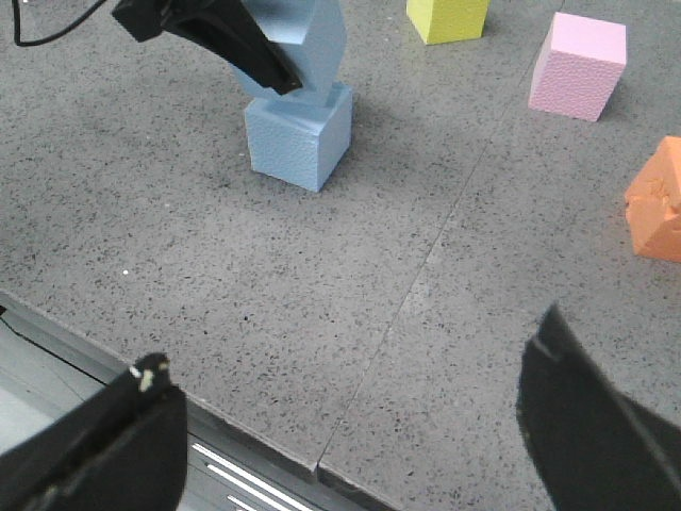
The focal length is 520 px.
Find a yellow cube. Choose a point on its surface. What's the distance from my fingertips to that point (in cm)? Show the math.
Where the fingertips would meet: at (350, 387), depth ≈ 11.7 cm
Yellow cube: at (441, 20), depth ≈ 51.4 cm
Ahead = object depth − fingertip depth = 51.4 − 11.7 = 39.7 cm
Right of the fingertips ≈ 9.8 cm
Down from the fingertips ≈ -24.8 cm
Straight-line distance = √(ahead² + right² + down²) = √(39.7² + 9.8² + (-24.8)²) = 47.8 cm
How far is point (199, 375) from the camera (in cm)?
31.6
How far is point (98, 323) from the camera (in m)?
0.335
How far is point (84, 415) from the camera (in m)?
0.087
